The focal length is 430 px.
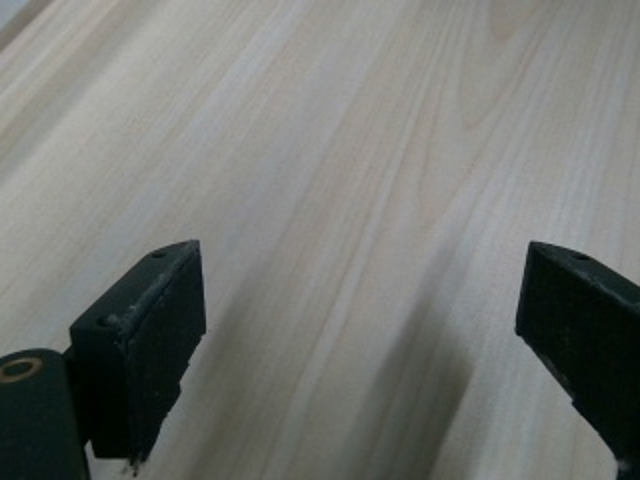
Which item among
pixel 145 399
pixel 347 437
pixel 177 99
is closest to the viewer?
pixel 145 399

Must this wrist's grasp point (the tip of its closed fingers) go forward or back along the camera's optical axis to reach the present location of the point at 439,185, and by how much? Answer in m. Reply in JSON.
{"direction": "forward", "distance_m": 0.025}

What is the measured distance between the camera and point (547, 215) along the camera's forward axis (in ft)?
0.451

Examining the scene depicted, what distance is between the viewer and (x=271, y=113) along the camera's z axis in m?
0.140

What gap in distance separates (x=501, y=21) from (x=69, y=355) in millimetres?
177

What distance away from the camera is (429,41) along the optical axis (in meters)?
0.157

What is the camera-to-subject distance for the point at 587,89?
157 mm

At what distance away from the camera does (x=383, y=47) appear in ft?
0.505

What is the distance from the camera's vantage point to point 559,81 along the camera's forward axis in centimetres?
15.7

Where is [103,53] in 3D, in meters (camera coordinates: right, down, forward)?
(-0.071, -0.062, 0.142)

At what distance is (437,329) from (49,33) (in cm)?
15.6

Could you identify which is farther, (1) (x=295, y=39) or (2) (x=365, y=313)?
(1) (x=295, y=39)

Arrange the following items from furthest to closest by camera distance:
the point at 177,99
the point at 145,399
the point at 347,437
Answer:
the point at 177,99, the point at 347,437, the point at 145,399

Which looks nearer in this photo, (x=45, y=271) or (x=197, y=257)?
(x=197, y=257)

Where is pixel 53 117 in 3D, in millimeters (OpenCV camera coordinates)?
(-82, -38, 133)

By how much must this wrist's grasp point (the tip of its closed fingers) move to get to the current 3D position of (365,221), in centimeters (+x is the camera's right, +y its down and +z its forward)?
(0.2, -1.2, 1.8)

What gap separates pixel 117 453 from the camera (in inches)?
2.65

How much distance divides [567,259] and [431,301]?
49 mm

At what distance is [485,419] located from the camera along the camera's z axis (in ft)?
0.377

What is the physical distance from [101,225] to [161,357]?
65 mm

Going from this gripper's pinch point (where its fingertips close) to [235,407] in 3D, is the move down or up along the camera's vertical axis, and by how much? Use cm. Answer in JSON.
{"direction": "down", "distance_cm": 3.6}

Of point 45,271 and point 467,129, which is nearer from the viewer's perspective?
point 45,271

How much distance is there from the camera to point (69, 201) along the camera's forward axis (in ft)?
0.408

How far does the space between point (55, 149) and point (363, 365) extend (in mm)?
110

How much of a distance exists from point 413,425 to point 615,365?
0.192 feet

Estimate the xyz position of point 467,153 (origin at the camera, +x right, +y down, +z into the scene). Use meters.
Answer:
(0.049, -0.029, 0.142)

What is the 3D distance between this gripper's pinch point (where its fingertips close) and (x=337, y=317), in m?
0.018
